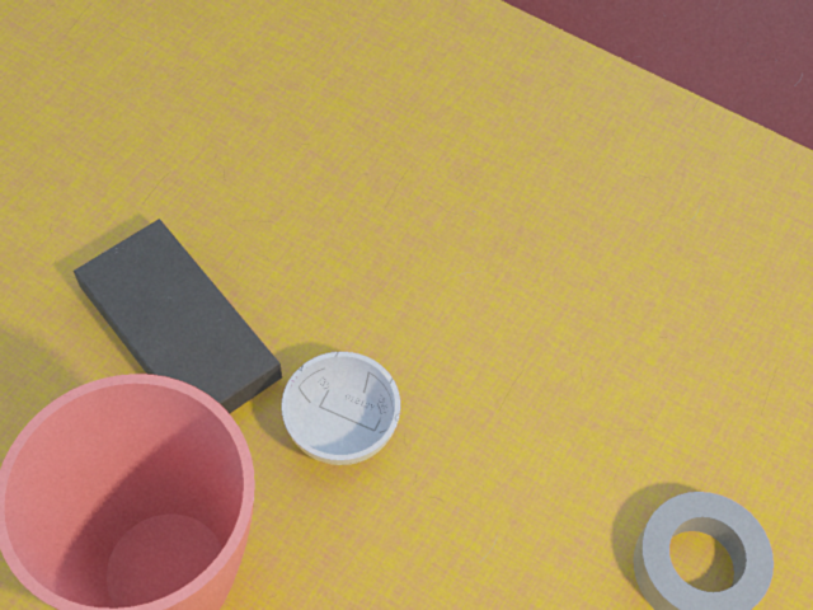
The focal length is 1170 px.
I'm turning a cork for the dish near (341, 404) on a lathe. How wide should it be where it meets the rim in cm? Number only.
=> 5
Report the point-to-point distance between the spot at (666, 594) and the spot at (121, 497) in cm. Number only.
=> 22
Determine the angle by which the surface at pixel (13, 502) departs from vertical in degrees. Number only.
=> 6
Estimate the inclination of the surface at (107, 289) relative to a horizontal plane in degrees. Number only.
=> 0
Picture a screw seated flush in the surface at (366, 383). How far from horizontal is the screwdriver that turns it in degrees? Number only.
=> 24
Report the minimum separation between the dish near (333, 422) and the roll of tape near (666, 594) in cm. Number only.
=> 11
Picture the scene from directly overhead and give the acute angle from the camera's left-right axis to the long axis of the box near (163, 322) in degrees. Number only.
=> 51
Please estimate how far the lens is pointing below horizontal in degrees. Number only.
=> 61
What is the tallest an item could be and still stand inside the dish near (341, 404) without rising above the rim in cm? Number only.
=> 2
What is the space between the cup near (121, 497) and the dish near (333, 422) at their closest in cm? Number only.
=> 4
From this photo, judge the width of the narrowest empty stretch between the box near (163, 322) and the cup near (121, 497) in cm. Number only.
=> 3
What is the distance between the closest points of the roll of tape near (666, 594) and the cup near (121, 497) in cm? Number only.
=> 16
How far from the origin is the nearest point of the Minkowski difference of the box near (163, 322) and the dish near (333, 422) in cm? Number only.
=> 1
